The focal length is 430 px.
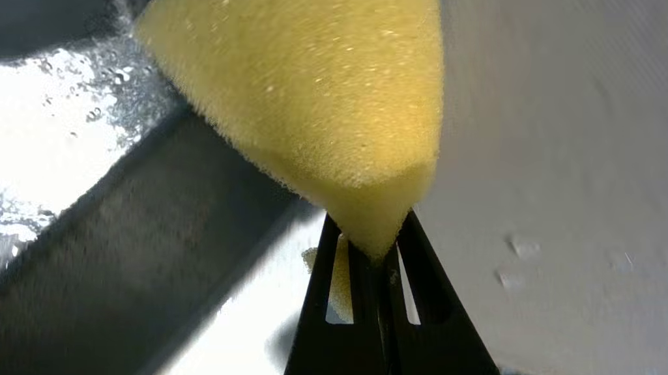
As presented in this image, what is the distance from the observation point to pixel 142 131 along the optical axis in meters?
0.372

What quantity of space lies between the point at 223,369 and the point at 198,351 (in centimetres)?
2.6

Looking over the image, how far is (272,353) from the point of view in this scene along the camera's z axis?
279mm

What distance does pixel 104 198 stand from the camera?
0.350 metres

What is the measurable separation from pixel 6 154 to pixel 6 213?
0.047 m

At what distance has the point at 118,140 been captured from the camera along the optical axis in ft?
1.197

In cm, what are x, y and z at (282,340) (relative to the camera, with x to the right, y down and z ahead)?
(-3.5, 10.5, 28.2)

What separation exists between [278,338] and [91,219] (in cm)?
18.9

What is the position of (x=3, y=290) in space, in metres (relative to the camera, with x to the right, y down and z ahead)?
(-0.258, 0.081, 0.322)

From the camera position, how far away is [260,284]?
0.253m

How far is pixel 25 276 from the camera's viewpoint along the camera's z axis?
1.065 ft

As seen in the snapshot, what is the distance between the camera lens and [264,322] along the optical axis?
0.265 meters

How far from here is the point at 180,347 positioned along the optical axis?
9.00 inches

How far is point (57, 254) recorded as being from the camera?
328 millimetres

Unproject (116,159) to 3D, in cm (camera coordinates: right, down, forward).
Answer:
(-18.7, -2.4, 36.2)
